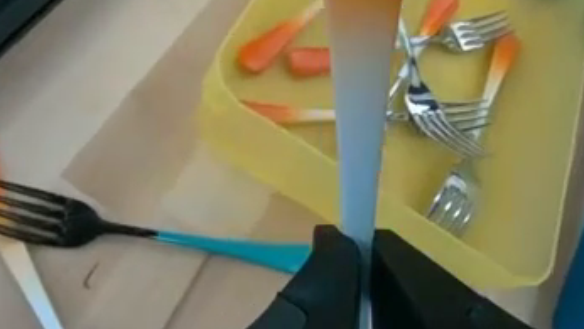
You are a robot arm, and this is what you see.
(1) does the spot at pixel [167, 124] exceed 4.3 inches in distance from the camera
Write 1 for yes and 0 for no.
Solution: 1
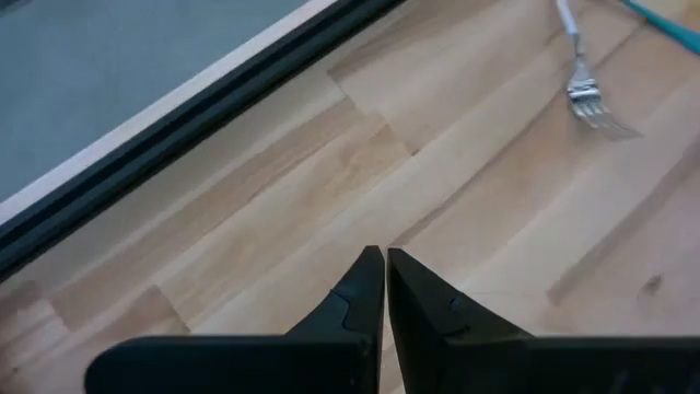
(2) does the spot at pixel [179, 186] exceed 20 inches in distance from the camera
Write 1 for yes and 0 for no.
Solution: 0
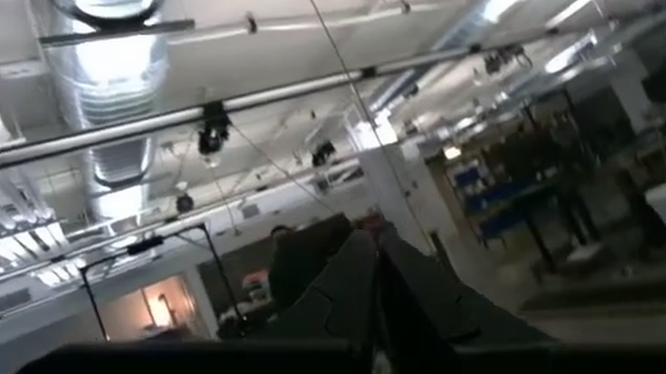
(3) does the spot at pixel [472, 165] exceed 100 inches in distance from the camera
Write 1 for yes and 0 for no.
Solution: 1
